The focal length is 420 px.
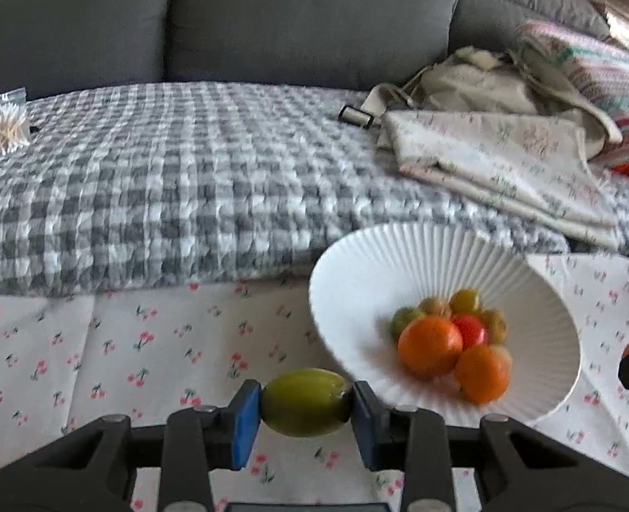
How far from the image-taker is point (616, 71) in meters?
0.55

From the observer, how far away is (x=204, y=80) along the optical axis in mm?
736

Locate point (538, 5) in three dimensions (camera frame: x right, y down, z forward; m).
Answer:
(0.558, -0.641, 0.790)

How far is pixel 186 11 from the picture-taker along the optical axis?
694 millimetres

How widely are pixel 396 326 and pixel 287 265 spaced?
10.7 centimetres

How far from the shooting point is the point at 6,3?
1.897 ft

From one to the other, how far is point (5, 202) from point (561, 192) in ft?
2.07

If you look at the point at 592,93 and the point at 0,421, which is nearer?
the point at 0,421

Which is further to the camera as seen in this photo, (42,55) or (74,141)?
(42,55)

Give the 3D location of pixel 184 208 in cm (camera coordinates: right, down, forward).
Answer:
(-11.2, -4.2, 34.4)

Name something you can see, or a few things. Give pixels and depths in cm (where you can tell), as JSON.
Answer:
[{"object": "green oval fruit", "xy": [306, 402], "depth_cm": 13.5}, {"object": "beige garment", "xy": [468, 80], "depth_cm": 64.9}, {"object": "grey-and-white checked blanket", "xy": [156, 179], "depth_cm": 35.6}, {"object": "sofa folded floral fabric", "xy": [489, 163]}]

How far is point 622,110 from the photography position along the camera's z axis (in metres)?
0.52

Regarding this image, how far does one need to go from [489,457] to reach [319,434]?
7.1 cm

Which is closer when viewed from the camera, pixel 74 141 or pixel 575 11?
pixel 74 141

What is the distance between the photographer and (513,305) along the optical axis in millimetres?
325

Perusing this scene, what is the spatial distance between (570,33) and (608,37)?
0.545 ft

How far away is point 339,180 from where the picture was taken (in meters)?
0.40

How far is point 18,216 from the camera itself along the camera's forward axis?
0.30 m
